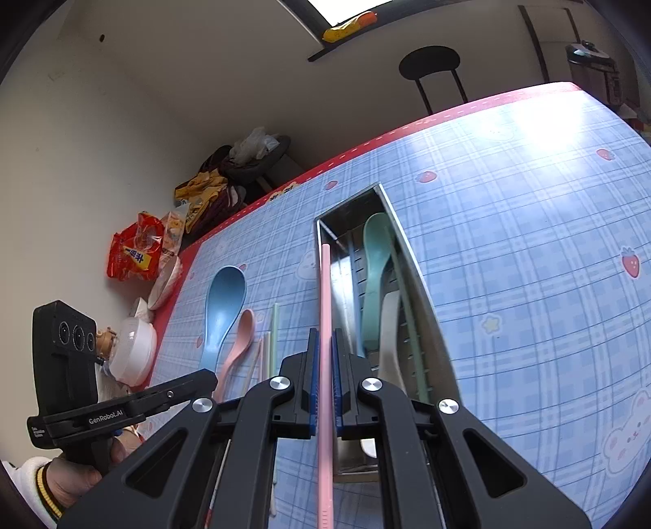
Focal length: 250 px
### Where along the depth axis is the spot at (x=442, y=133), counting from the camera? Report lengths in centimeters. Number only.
31.8

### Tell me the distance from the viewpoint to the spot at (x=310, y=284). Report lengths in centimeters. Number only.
31.7

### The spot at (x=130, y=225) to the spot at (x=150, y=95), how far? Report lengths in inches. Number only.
32.3

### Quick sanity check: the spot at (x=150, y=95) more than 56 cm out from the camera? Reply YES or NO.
YES

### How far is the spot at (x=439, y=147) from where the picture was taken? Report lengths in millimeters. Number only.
307

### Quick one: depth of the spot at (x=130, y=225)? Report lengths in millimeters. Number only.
798

